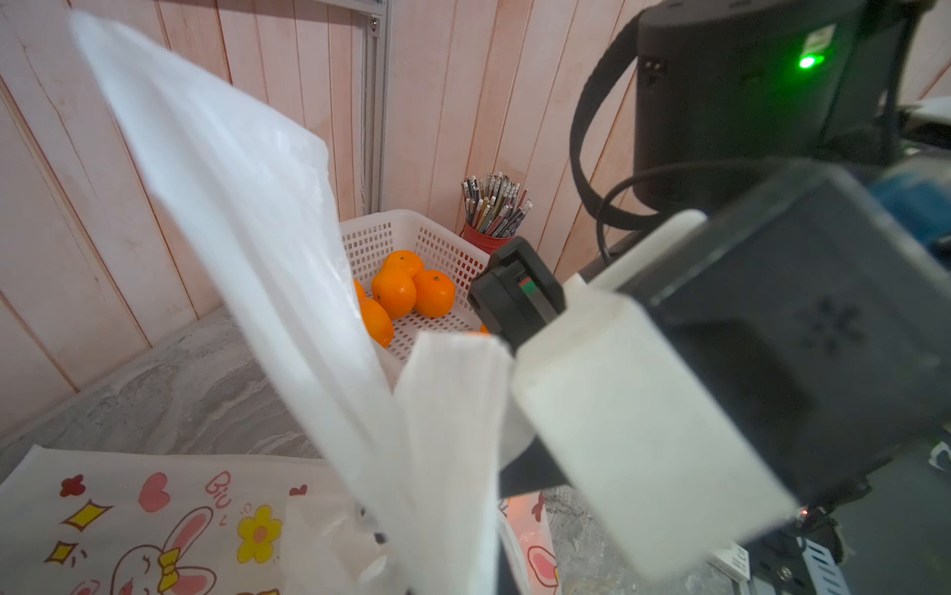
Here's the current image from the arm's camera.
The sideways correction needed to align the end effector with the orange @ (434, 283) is 5.1 cm to the left.
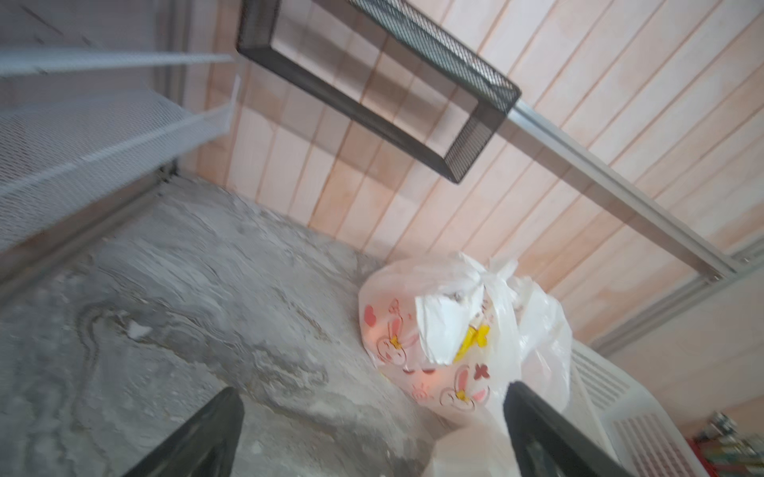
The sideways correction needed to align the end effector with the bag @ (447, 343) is 7.5 cm to the right.
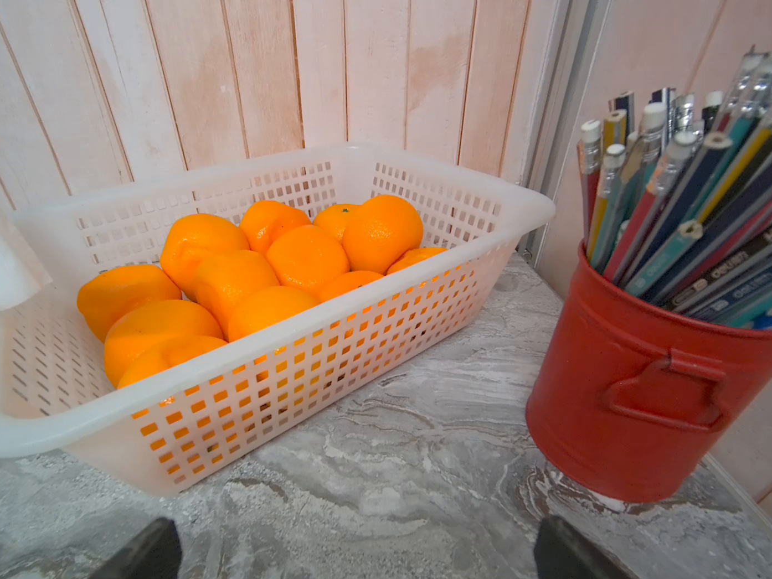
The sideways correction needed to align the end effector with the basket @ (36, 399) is 14.3 cm to the left.
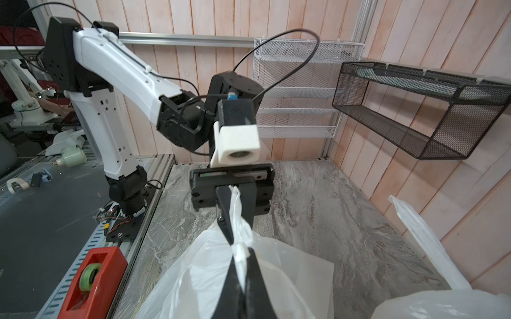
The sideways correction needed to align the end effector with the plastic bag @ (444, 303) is 24.7 cm to the right.
